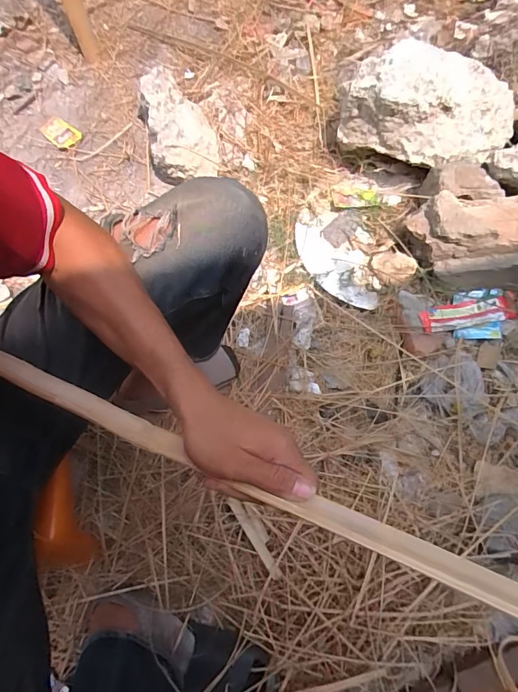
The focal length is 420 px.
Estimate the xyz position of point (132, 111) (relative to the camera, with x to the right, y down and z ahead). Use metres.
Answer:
(-0.322, -0.598, 1.057)

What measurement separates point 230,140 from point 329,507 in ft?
3.19

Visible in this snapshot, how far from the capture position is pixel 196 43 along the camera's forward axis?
112.8cm

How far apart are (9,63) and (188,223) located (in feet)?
3.58

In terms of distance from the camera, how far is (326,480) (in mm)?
779

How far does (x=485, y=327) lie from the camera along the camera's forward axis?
2.874ft

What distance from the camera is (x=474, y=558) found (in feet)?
2.15

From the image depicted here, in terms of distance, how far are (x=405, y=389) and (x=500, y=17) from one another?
1095mm

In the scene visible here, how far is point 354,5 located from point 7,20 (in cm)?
93.0

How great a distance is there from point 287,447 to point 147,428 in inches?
5.14

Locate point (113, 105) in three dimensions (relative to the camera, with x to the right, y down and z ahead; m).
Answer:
(-0.375, -0.617, 1.064)

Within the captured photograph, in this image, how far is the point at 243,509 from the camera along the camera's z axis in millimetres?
700

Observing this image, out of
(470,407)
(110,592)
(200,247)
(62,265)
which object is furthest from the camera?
(470,407)

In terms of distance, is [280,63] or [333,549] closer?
[333,549]

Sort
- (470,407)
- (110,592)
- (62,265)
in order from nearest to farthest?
(62,265) → (110,592) → (470,407)

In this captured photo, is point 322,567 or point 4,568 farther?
point 322,567

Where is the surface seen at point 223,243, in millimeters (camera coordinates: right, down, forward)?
(-38, -107, 435)

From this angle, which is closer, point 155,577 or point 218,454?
point 218,454

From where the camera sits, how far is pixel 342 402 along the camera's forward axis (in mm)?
831

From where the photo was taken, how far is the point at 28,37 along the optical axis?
110.0 centimetres

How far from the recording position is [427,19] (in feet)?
3.78

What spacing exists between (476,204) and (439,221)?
4.54 inches

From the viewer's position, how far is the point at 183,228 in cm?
42.7
